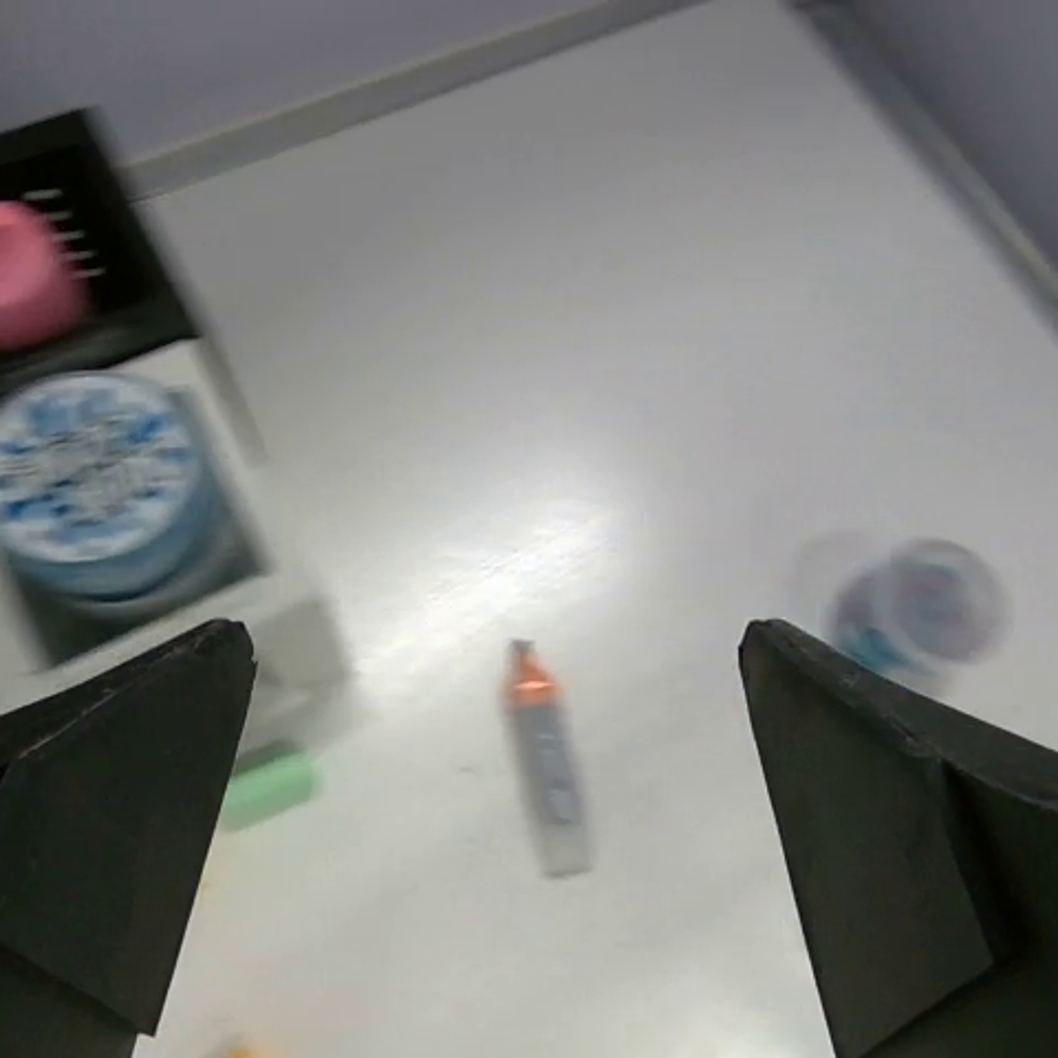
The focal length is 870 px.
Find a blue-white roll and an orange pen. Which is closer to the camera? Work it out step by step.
Blue-white roll: pixel (91, 468), depth ≈ 24.3 cm
Orange pen: pixel (532, 693), depth ≈ 39.4 cm
Depths: 24.3 < 39.4
Closer: blue-white roll
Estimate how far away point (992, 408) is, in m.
0.49
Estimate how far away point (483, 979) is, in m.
0.36
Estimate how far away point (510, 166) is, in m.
0.50
